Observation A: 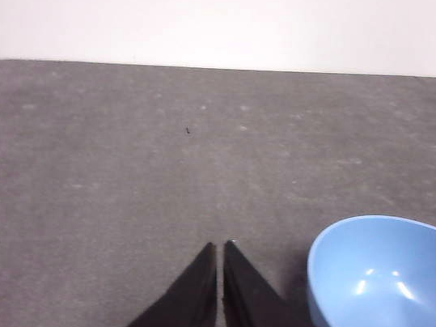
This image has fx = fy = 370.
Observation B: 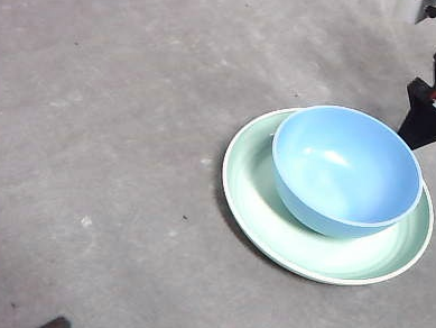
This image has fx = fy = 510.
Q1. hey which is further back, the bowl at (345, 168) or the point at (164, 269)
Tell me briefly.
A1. Probably the bowl at (345, 168).

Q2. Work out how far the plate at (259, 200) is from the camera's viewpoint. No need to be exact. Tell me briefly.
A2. Close to 46 centimetres.

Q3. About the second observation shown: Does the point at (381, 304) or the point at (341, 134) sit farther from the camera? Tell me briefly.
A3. The point at (341, 134), it's more distant.

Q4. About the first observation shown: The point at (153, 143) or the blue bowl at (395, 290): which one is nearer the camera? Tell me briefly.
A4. That's the blue bowl at (395, 290).

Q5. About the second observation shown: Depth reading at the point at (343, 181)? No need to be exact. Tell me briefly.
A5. Approximately 49 centimetres.

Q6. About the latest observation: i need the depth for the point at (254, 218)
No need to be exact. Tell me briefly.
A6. Somewhere near 44 centimetres.

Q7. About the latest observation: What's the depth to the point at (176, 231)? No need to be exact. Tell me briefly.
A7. 43 centimetres from the camera.

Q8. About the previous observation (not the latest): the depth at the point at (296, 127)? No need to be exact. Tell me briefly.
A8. 52 centimetres, roughly.

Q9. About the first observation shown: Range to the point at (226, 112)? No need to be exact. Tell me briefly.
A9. That's 55 centimetres.

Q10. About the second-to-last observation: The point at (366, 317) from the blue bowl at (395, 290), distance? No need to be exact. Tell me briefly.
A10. About 3 centimetres.

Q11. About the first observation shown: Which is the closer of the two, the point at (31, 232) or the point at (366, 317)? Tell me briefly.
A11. The point at (366, 317) is nearer.

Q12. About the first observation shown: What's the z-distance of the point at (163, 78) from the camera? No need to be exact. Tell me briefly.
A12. Its depth is about 65 centimetres.

